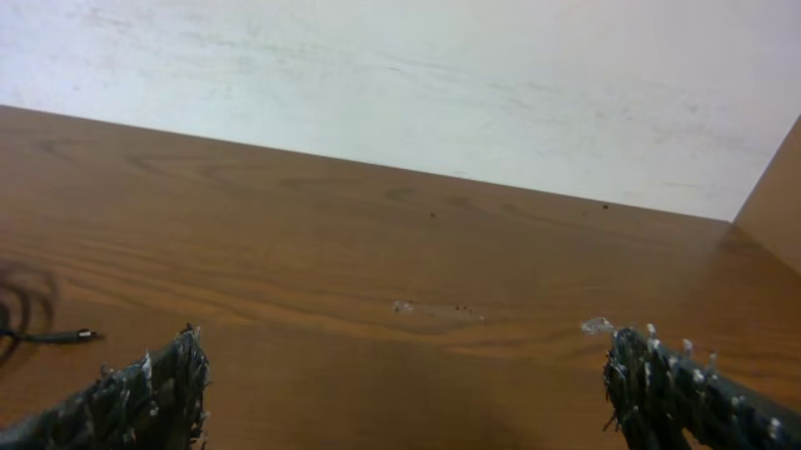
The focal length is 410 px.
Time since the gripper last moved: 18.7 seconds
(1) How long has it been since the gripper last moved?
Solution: It has been 18.7 seconds since the gripper last moved.
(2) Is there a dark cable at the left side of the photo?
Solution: Yes, there is.
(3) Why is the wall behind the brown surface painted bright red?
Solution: It isn't red; it's whitish.
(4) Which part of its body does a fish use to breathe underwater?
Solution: A fish uses its gills to breathe underwater.
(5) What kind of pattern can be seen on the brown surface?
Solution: Wood grain.
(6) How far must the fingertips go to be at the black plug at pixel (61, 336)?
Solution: 29.0 centimetres
